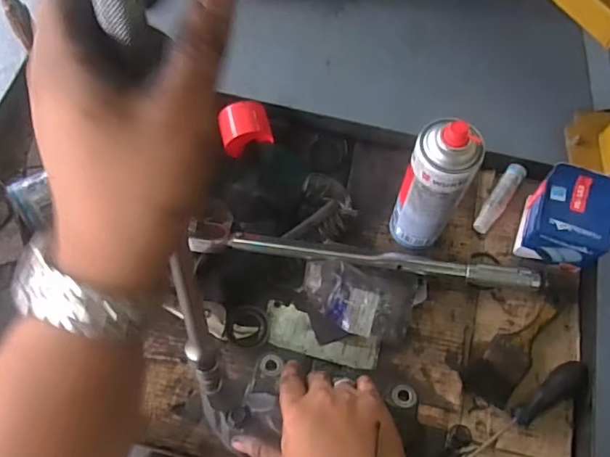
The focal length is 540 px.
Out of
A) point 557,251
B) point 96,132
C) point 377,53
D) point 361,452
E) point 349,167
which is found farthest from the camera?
point 377,53

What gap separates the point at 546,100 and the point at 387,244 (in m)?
1.458

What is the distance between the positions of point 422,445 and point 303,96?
1.524 meters

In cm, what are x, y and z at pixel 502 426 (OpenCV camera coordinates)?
(22.1, 22.1, 59.7)

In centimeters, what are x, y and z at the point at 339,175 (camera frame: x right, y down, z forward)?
(4.7, -7.2, 73.5)

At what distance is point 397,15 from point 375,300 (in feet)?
5.179

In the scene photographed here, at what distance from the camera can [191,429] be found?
0.594 meters

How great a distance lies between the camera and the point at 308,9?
1.981 m

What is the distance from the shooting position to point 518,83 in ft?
6.163

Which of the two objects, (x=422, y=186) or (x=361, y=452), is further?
(x=422, y=186)

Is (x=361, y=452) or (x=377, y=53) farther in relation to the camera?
(x=377, y=53)

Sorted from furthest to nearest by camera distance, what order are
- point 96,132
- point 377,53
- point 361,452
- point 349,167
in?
1. point 377,53
2. point 349,167
3. point 361,452
4. point 96,132

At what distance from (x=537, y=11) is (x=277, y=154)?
148.9 centimetres

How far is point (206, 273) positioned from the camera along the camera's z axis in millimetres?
609

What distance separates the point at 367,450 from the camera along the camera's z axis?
0.407 meters

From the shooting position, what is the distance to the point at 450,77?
1.924 meters

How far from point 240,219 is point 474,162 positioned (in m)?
0.292

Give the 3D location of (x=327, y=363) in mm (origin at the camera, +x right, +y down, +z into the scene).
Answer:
(27, 157, 623)

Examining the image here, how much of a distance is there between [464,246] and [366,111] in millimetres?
1307

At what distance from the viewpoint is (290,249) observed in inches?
24.67

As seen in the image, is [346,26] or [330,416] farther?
[346,26]

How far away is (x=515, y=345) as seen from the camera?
62.0 centimetres

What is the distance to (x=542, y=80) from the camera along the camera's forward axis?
6.084ft
